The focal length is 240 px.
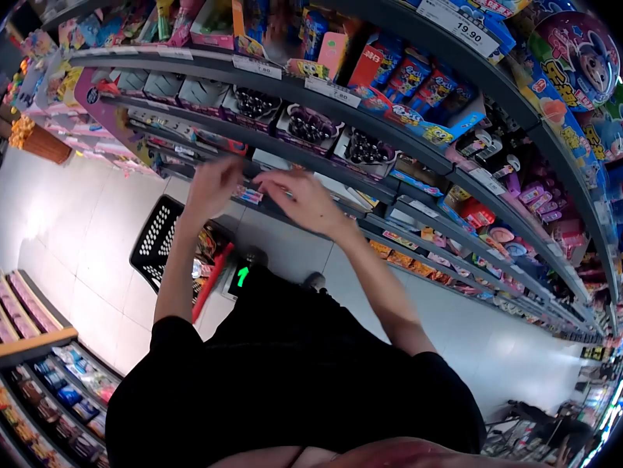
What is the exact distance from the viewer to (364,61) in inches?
11.12

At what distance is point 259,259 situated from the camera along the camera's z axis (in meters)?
1.44

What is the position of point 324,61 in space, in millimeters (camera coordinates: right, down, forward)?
(23, -271, 308)

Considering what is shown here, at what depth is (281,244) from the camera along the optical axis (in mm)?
1471

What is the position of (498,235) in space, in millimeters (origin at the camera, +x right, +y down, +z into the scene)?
(655, 5, 651)

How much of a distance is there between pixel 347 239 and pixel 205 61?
446 mm

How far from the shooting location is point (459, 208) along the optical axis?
0.70 m

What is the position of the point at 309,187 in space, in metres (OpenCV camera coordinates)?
(-0.003, -0.066, 0.341)

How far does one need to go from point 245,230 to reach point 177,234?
3.626ft

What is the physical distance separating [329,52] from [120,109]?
102.3 cm

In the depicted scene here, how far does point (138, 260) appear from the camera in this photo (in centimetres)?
91.6

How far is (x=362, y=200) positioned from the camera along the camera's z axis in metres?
0.92

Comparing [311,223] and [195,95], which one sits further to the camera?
[195,95]

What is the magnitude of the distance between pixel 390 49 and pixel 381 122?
0.514ft

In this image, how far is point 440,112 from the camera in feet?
1.24

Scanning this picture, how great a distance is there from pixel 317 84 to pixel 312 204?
8.56 inches

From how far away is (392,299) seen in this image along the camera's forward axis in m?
0.36

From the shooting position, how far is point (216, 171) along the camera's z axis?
0.37 metres

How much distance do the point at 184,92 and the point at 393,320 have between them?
30.30 inches
